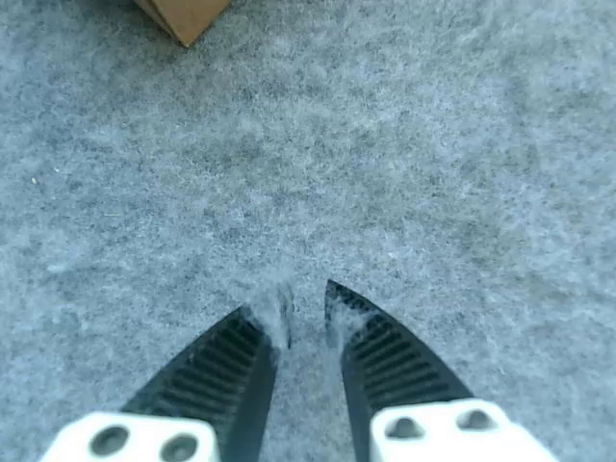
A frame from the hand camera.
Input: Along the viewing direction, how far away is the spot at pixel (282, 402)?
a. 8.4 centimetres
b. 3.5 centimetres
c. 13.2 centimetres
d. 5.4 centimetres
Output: c
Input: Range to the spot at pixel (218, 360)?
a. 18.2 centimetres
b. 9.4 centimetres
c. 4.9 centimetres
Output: b
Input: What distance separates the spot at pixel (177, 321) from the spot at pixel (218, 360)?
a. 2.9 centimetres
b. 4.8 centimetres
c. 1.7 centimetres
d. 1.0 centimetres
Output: b
